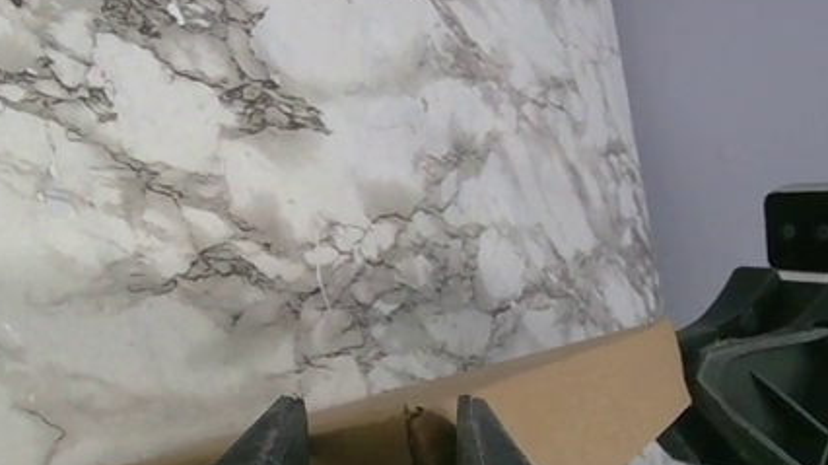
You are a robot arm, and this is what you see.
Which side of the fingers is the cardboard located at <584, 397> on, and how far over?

0.049 metres to the right

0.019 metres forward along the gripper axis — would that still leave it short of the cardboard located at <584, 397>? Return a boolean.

true

